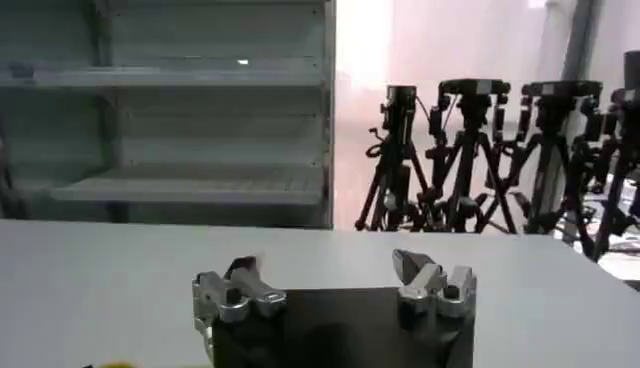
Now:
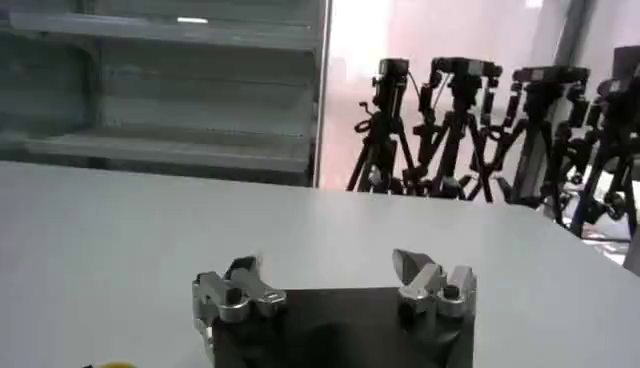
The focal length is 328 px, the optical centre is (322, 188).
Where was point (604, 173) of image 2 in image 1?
[626, 185]
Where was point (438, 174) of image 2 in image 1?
[453, 195]
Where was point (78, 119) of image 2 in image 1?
[97, 162]
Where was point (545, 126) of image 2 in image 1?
[560, 140]
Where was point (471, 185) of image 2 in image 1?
[488, 203]
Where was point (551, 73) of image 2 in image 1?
[562, 88]
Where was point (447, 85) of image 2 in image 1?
[456, 106]
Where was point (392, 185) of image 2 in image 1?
[407, 210]
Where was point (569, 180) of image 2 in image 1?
[590, 190]
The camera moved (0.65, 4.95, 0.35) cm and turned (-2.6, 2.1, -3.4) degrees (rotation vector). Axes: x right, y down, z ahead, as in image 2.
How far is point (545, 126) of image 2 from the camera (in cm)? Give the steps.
Same point in image 1: (560, 140)
Lens distortion: small
With the camera's turn undone = (560, 140) rotated by (2.6, -2.1, 3.4) degrees = (546, 140)
Disparity in y = 140 - 126 = 14 px
Pixels from centre = 140 - 188 = -48 px
Depth = (focal length × move down - pixels from centre × move ahead) / disparity = (328 × 4.95 - (-48) × 0.35) / 14 = (1623.6 - (-16.8)) / 14 = 1640.4 / 14 = 117.2 cm
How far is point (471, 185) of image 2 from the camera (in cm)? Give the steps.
Same point in image 1: (488, 203)
Lens distortion: small
With the camera's turn undone = (488, 203) rotated by (2.6, -2.1, 3.4) degrees = (472, 197)
Disparity in y = 197 - 185 = 12 px
Pixels from centre = 197 - 188 = 9 px
Depth = (focal length × move down - pixels from centre × move ahead) / disparity = (328 × 4.95 - 9 × 0.35) / 12 = (1623.6 - 3.15) / 12 = 1620.45 / 12 = 135.0 cm
